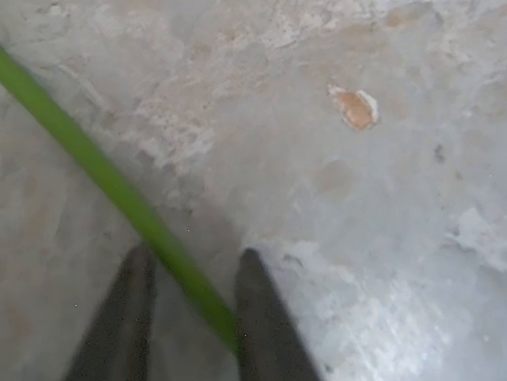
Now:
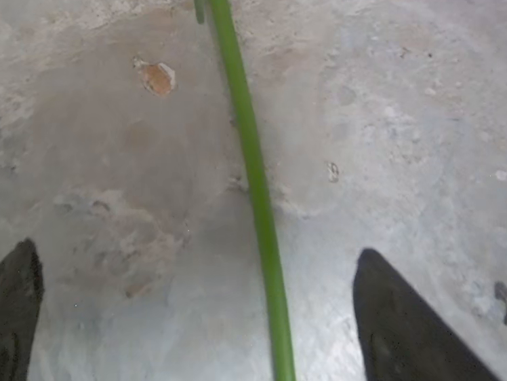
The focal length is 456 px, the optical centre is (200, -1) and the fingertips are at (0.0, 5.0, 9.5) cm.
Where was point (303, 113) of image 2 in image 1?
out of view
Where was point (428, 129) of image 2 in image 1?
out of view
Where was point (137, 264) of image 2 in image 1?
[337, 332]
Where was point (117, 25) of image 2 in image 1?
[308, 43]
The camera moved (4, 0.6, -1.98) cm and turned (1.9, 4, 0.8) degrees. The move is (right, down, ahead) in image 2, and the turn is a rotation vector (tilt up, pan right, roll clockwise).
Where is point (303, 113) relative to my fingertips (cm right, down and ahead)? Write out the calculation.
Same point in image 1: out of view, so can't triangulate
Depth by eye ≈ 12.6 cm
Right of the camera ≈ 2.9 cm
Down from the camera ≈ 2.9 cm
Offset = (right, down, depth) - fingertips = (2.9, 2.9, 12.6) - (0.0, 5.0, 9.5) = (2.9, -2.1, 3.1) cm
Between the fingers? no
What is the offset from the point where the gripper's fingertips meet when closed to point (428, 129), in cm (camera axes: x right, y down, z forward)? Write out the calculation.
Same point in image 1: out of view, so can't triangulate
Depth by eye ≈ 12.9 cm
Right of the camera ≈ 6.5 cm
Down from the camera ≈ 3.4 cm
Offset = (right, down, depth) - fingertips = (6.5, 3.4, 12.9) - (0.0, 5.0, 9.5) = (6.5, -1.6, 3.4) cm
Between the fingers? no
